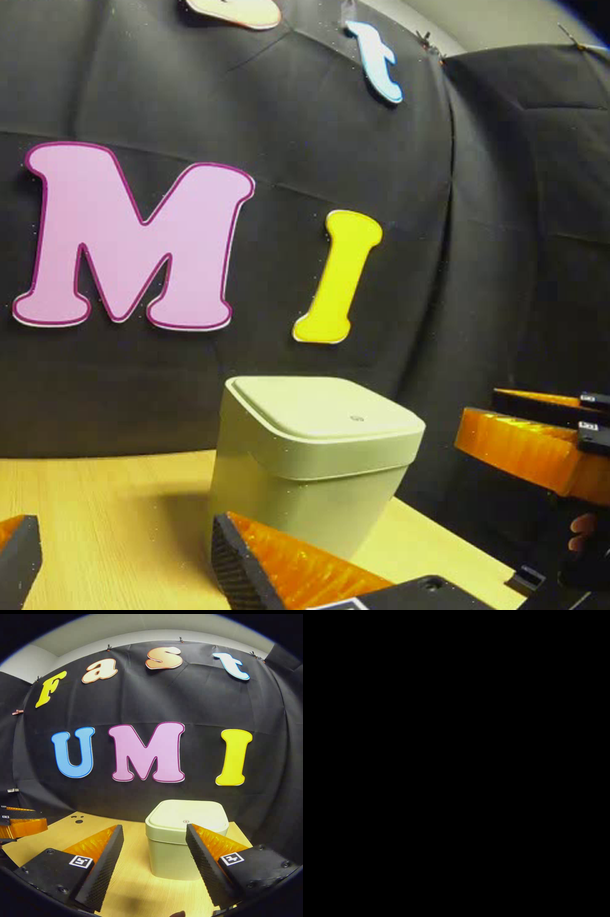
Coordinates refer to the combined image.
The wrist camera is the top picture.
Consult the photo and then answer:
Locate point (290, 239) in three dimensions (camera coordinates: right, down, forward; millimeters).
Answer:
(-21, -134, 732)

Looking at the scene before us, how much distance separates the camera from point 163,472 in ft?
2.13

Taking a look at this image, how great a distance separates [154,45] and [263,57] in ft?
0.70

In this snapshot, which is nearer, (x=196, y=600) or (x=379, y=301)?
(x=196, y=600)

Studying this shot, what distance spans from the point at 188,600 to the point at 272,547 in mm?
408

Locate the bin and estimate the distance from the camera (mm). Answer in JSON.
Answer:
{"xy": [311, 475], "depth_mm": 357}

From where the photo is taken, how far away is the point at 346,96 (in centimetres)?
79.8

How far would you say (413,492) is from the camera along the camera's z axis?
107.5 centimetres

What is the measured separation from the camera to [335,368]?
2.941ft

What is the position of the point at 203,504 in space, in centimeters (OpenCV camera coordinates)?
(-14.2, 37.8, 58.3)

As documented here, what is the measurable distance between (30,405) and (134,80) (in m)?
0.63

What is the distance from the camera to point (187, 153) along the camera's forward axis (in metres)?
0.57

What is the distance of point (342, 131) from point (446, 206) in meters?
0.48

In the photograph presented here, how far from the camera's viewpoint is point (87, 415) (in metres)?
0.58

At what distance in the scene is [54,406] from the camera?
535 millimetres

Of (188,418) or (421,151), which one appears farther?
(421,151)

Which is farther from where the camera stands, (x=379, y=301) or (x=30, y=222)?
(x=379, y=301)

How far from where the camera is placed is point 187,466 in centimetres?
69.6
